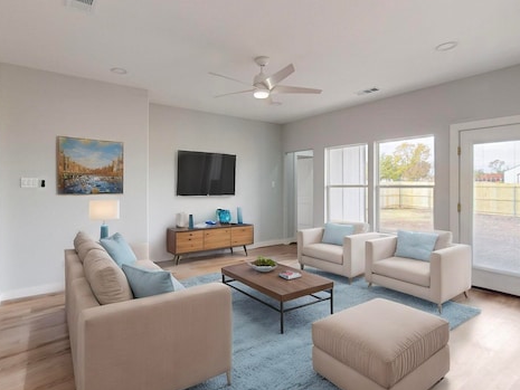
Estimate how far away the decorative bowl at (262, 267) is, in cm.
338.7
